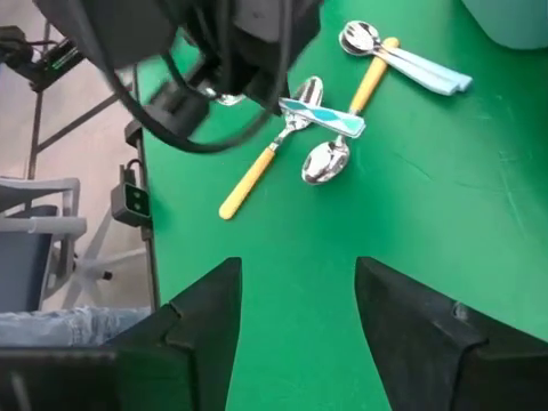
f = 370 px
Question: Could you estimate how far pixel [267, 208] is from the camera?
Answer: Close to 41.1 centimeters.

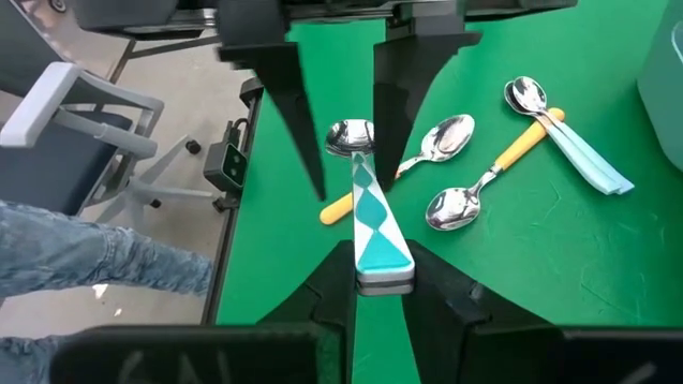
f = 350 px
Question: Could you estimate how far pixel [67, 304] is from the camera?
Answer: Close to 148.9 centimeters.

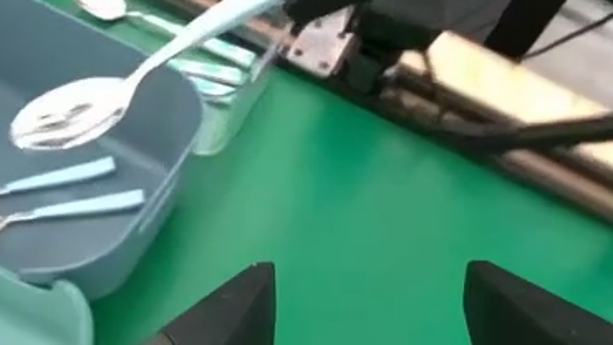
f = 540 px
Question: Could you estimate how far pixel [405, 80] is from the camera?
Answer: Close to 60.5 centimeters.

